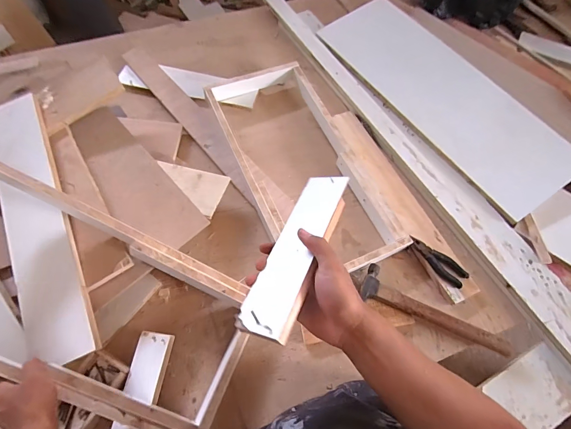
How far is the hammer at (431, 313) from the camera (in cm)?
68.8
